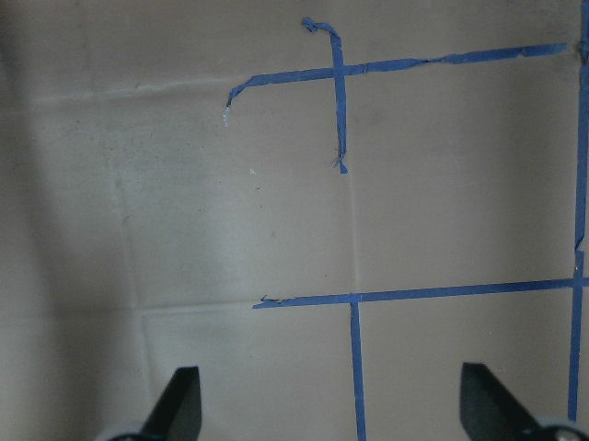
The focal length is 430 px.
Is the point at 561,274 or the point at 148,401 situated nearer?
the point at 561,274

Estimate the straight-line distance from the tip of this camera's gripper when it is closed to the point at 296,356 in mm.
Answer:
350

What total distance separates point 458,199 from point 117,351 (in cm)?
42.5

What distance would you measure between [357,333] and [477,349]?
135 millimetres

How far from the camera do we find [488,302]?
0.47 m

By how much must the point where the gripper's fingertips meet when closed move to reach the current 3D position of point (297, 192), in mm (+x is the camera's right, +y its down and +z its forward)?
(-10, -88, 297)

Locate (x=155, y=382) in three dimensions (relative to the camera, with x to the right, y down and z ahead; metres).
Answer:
(-0.169, 0.194, 0.512)

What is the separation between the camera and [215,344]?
0.50 meters

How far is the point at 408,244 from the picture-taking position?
46.1cm

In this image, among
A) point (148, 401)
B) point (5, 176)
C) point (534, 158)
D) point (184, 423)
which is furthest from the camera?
point (148, 401)

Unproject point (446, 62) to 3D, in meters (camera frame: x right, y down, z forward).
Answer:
(0.149, -0.157, 0.423)

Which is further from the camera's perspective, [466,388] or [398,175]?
[398,175]

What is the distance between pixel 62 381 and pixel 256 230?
30.9cm

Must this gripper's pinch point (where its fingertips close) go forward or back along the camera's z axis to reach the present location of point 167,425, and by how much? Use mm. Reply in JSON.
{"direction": "back", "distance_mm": 50}

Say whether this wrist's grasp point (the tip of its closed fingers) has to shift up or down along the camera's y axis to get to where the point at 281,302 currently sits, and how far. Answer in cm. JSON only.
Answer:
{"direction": "down", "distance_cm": 3.5}

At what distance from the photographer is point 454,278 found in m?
0.47

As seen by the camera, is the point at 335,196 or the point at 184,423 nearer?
the point at 184,423

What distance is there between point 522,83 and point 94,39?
1.423 ft

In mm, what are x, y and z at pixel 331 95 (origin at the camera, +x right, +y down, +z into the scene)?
(36, -128, 435)

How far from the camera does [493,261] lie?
46.0cm

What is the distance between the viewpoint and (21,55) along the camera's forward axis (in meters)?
0.44

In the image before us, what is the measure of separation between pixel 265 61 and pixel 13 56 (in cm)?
26.6

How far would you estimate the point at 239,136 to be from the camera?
0.45 metres

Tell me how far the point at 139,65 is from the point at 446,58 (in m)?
0.31

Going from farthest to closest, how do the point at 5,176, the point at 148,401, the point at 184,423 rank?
the point at 148,401 > the point at 5,176 > the point at 184,423

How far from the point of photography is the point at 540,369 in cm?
48.1

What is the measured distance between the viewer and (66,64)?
44.4 cm
